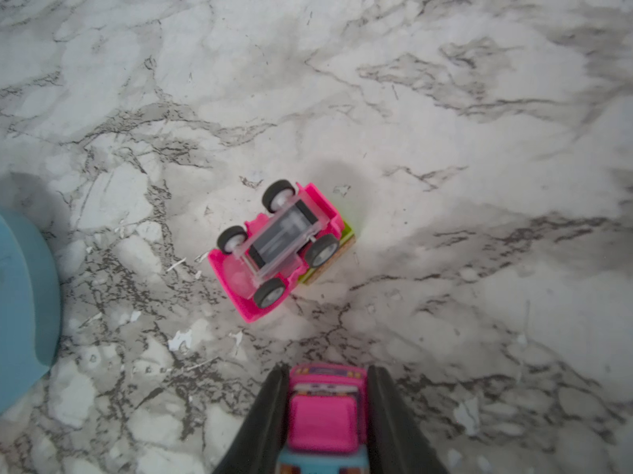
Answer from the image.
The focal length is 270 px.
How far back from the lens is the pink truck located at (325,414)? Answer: Roughly 7.3 centimeters
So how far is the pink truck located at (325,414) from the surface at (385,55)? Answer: Roughly 14.9 centimeters
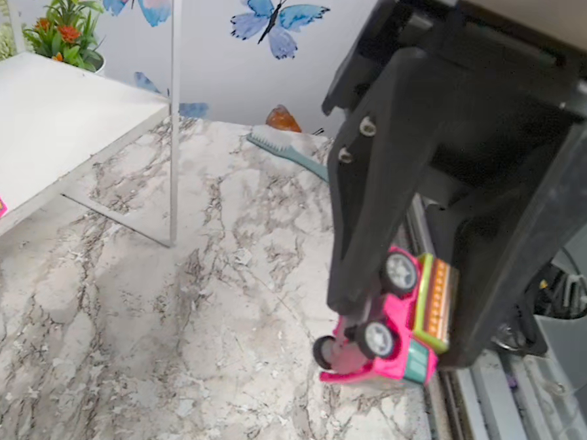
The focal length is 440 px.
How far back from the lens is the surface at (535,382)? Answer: Roughly 44.9 centimeters
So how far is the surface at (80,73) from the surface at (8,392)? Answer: Roughly 28.8 centimeters
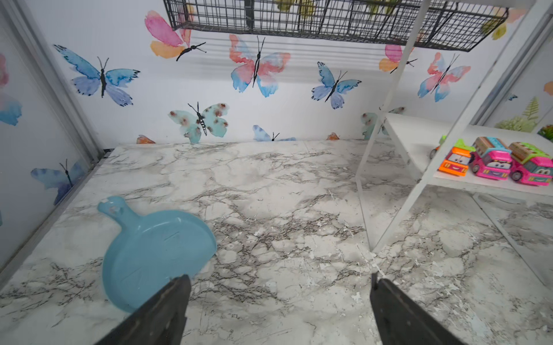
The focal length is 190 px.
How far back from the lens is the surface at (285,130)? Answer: Roughly 57.8 centimeters
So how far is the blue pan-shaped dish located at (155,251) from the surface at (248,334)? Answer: Roughly 18.1 centimeters
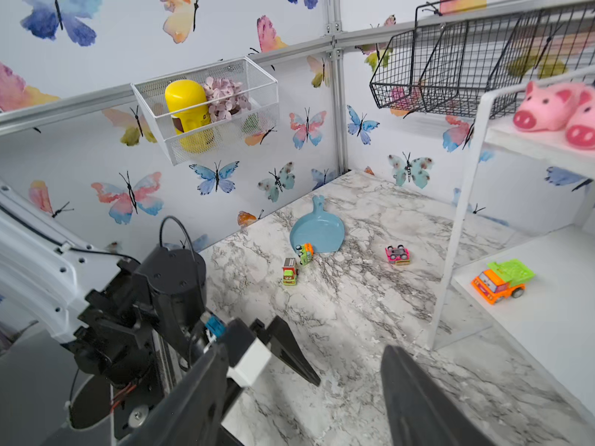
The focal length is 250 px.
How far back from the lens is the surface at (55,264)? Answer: Roughly 25.9 centimeters
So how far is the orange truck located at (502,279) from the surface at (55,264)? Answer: Roughly 46.8 centimeters
